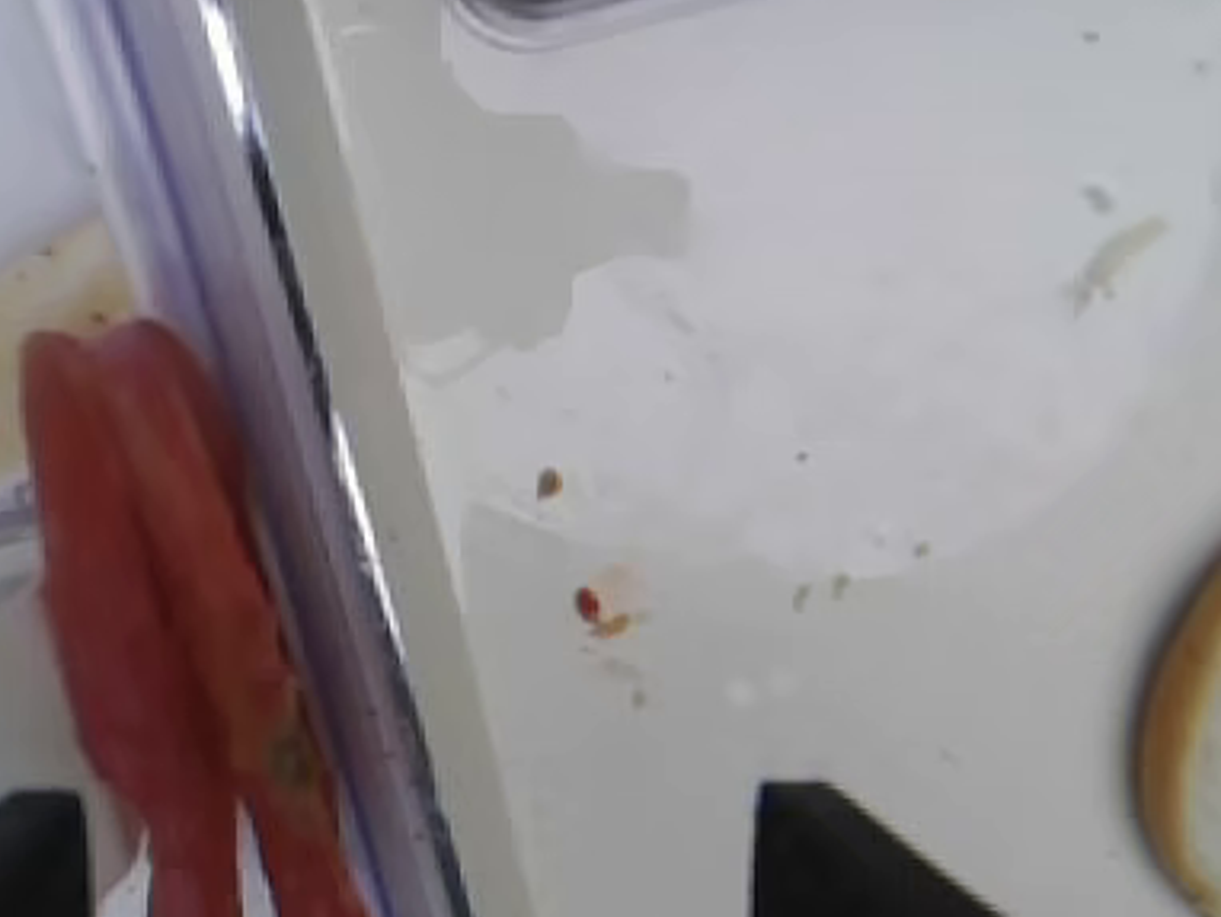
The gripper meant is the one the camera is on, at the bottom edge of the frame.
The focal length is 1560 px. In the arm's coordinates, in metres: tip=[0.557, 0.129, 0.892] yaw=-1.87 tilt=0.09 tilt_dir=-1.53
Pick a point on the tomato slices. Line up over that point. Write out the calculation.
Tomato slices: pixel (186, 710)
Going straight down, the gripper lands at: (348, 484)
Gap right in the image ≈ -0.022 m
Gap up in the image ≈ -0.015 m
Image right, in the arm's axes = (cos(yaw), sin(yaw)) = (cos(-1.87), sin(-1.87)) = (-0.295, -0.956)
Image up, in the arm's axes = (-sin(yaw), cos(yaw)) = (0.956, -0.295)
Move = gap right × image right + gap up × image up = -0.022 × (-0.295, -0.956) + (-0.015) × (0.956, -0.295) = (-0.008, 0.025) m
New position = tip + move = (0.557, 0.129) + (-0.008, 0.025) = (0.549, 0.154) m
Distance to move = √((-0.008)² + 0.025²) = 0.026 m
Lined up to begin with (within 0.02 m)? 0.026 ≥ 0.02, so no
